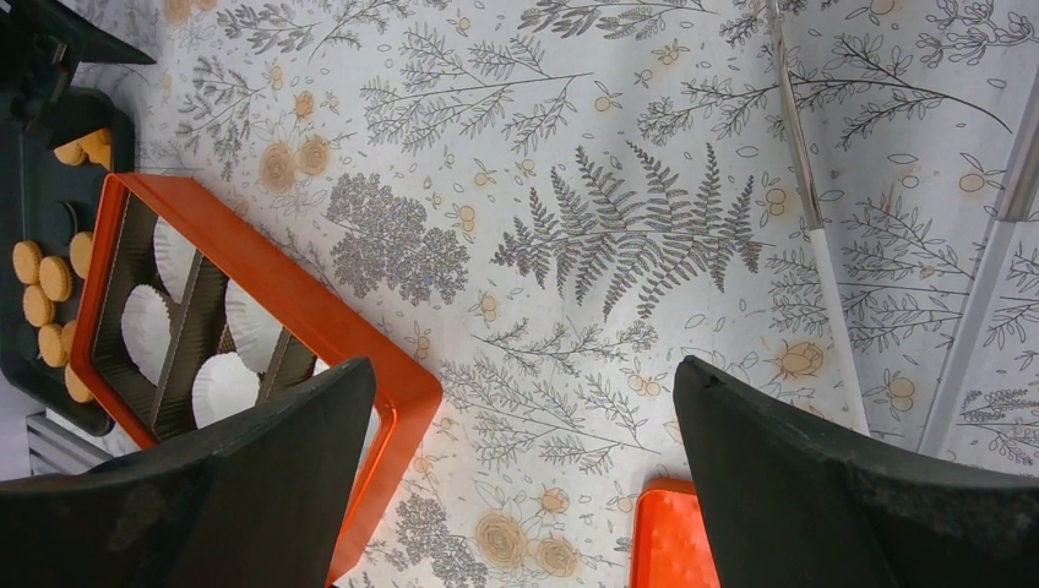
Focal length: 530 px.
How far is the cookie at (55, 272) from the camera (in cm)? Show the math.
Real span ≈ 4.8 cm
Edges: (55, 256), (55, 300)
Span in the image = 300 - 256 = 44 px
Distance = focal length × real span / span in the image = 530 × 4.8 / 44 = 57.8 cm
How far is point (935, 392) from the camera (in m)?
0.247
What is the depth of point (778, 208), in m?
0.266
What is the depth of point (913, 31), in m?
0.234
